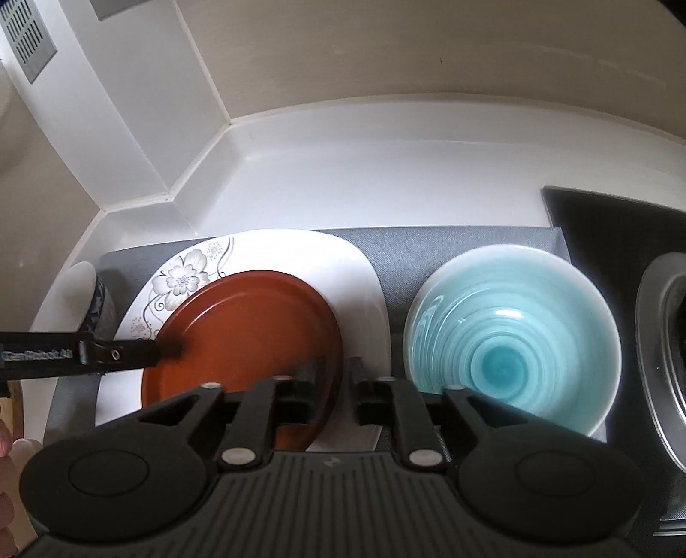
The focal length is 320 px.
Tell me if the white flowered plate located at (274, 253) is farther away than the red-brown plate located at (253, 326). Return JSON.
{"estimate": true}
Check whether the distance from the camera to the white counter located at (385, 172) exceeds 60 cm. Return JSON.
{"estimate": false}
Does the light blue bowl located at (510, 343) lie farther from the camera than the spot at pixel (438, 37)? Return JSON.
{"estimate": false}
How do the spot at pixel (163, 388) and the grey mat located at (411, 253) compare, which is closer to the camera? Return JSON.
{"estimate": "spot at pixel (163, 388)"}
